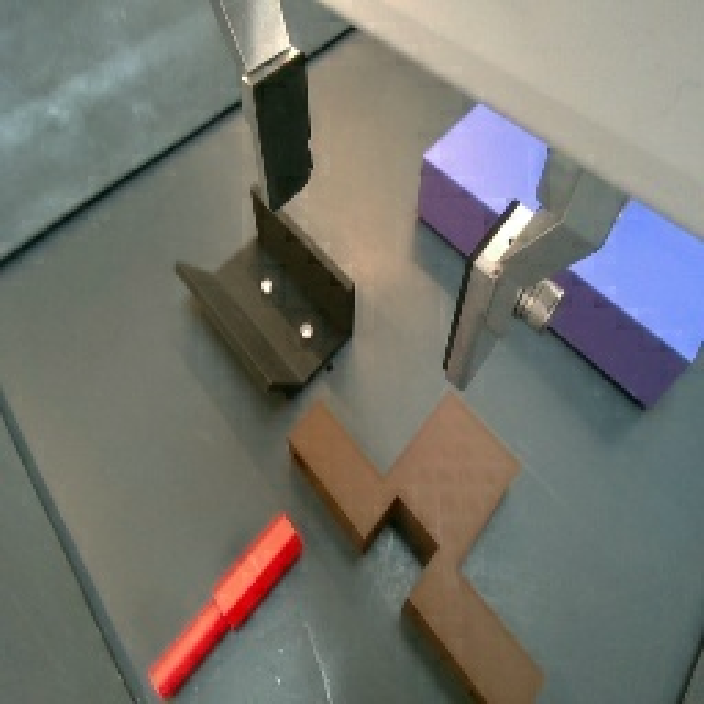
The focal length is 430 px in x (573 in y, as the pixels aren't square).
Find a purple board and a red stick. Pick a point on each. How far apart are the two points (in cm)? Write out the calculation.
Purple board: pixel (633, 306), depth ~ 30.3 cm
Red stick: pixel (240, 589), depth ~ 25.6 cm
Difference in the image plane ~ 29.9 cm
Depth difference = 30.3 - 25.6 = 4.7 cm
Total distance = sqrt(difference in the image plane**2 + depth difference**2) = sqrt(29.9**2 + 4.7**2) = 30.3 cm
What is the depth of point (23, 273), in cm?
38.7
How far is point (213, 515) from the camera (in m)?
0.295
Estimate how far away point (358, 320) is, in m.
0.366
